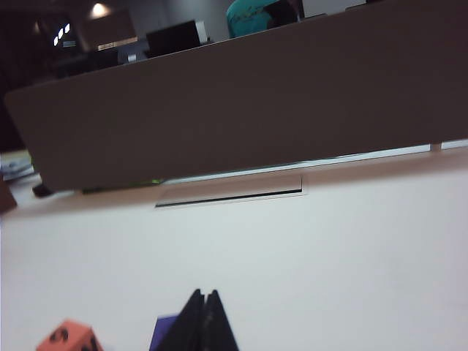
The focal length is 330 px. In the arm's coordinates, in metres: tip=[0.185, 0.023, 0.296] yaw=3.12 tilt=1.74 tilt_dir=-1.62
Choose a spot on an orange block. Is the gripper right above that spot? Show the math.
Orange block: pixel (70, 339)
Going straight down, the gripper lands: below the image
Gap right in the image ≈ -0.253 m
Gap up in the image ≈ 0.231 m
Image right, in the arm's axes = (cos(yaw), sin(yaw)) = (cos(3.12), sin(3.12)) = (-1.000, 0.022)
Image up, in the arm's axes = (-sin(yaw), cos(yaw)) = (-0.022, -1.000)
Move = gap right * image right + gap up * image up = -0.253 * (-1.000, 0.022) + 0.231 * (-0.022, -1.000) = (0.248, -0.237) m
Target = tip + move = (0.185, 0.023) + (0.248, -0.237) = (0.433, -0.214) m
Length of the move = sqrt(0.248^2 + (-0.237)^2) = 0.343 m
Lined up (within 0.02 m)? 0.343 >= 0.02, so no
